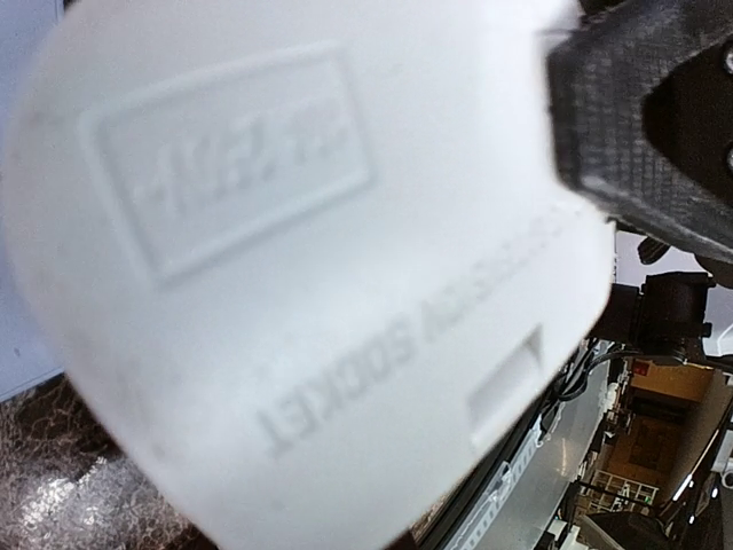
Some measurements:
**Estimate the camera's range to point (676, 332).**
Around 276 mm.

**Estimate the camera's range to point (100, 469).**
Around 88 mm.

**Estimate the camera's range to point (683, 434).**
Around 2728 mm.

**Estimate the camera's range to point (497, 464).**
Around 290 mm.

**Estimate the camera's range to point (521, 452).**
Around 326 mm.

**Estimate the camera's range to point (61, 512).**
Around 78 mm.

